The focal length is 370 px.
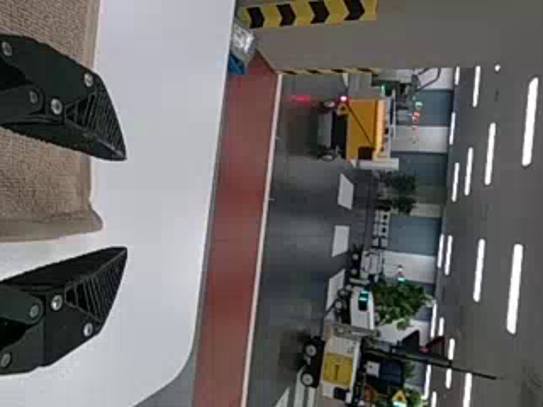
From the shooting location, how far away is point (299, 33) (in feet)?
7.262

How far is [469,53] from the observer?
2.274 meters

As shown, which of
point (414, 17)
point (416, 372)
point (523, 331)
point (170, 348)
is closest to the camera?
point (170, 348)

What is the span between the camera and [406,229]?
14860 mm

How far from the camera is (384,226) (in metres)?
14.931

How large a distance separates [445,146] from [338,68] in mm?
12780

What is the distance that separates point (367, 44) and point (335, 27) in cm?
28.0

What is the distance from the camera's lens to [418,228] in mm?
14676

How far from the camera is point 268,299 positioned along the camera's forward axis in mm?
3443

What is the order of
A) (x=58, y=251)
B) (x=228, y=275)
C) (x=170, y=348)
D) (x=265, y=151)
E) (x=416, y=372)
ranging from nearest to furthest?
1. (x=58, y=251)
2. (x=170, y=348)
3. (x=228, y=275)
4. (x=265, y=151)
5. (x=416, y=372)

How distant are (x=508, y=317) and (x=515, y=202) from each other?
177.8 cm

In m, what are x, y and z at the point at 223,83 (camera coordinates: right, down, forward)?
(-0.056, -0.138, 0.422)

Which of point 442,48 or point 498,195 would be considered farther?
point 498,195

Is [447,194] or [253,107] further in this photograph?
[447,194]

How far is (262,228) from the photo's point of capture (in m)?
3.097

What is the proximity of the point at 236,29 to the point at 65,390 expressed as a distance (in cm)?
205.9

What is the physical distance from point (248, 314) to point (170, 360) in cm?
275.0

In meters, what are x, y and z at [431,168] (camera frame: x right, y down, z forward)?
(6.129, -1.338, 14.389)

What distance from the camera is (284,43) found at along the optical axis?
2367 millimetres

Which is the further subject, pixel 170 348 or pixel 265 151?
pixel 265 151

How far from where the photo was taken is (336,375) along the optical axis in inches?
185.12

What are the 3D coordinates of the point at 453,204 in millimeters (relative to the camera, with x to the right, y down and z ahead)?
(5695, 26, 11769)

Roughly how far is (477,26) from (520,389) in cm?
484.2
